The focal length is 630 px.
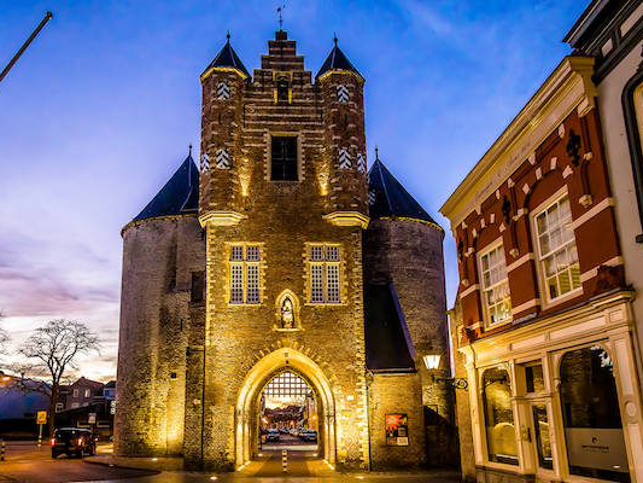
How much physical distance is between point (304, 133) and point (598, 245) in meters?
19.0

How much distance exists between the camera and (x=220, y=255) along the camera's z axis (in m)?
26.5

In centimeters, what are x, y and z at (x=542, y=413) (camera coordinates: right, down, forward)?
(482, 376, 1388)

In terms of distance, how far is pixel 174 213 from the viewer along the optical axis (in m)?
33.9

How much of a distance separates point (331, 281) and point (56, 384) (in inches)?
1590

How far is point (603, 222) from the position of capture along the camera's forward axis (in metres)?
11.0

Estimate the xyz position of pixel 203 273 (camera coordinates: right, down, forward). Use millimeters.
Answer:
(-5891, 1591, 31481)

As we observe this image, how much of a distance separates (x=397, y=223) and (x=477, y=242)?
15997mm

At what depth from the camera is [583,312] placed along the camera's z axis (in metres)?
11.5

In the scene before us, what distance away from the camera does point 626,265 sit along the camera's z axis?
34.3 feet

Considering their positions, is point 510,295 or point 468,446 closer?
point 510,295

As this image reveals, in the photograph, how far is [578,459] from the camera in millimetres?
12239

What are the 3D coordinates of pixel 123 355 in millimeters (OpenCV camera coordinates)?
(-10452, 6020, 33348)

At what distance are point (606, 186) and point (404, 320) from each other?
19.7m

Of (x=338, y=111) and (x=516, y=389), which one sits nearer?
(x=516, y=389)

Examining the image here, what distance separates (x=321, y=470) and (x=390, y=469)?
2748 millimetres

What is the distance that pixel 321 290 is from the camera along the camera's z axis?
26.9 metres

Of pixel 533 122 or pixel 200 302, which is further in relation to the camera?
pixel 200 302

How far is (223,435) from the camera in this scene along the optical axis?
983 inches

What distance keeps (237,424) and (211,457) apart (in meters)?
1.58

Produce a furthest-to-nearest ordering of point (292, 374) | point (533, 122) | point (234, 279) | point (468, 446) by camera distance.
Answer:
point (292, 374) > point (234, 279) > point (468, 446) > point (533, 122)

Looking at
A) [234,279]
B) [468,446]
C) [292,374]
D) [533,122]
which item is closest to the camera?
[533,122]

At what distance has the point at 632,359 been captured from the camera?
33.5ft
